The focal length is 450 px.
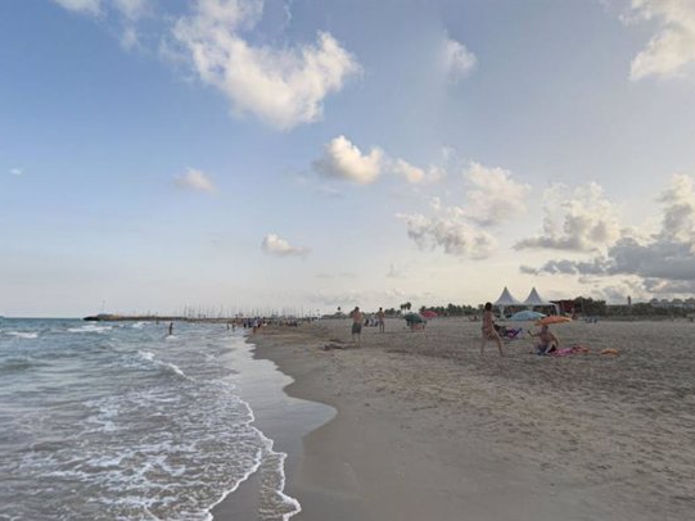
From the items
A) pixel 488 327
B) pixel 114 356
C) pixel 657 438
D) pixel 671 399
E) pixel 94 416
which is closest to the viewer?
pixel 657 438

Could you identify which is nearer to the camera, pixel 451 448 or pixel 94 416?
pixel 451 448

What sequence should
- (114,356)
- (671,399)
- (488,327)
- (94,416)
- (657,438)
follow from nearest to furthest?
(657,438) → (671,399) → (94,416) → (488,327) → (114,356)

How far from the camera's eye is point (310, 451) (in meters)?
6.96

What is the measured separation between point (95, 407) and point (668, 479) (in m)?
11.9

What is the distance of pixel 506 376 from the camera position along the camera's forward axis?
1198cm

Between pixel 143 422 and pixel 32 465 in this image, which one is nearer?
pixel 32 465

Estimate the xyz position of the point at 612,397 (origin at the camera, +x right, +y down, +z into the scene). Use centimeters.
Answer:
(542, 281, 877)

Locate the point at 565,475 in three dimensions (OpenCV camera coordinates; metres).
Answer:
(2.54, 2.50, 5.00)

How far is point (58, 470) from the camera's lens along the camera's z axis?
6729 millimetres

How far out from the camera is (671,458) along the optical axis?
17.3ft

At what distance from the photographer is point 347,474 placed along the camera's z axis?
5.75 m

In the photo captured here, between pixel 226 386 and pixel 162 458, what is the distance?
762 centimetres

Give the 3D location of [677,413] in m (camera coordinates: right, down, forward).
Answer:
(5.70, 2.66, 7.31)

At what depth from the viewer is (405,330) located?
148 ft

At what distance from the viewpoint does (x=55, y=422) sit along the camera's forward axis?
986 cm

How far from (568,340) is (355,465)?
22170mm

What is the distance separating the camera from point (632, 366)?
13.0m

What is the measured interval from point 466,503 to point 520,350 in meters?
15.8

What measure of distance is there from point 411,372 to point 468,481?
8.56m

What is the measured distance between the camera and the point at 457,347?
22044 mm

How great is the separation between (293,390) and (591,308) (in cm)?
7485

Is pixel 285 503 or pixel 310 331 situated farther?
pixel 310 331
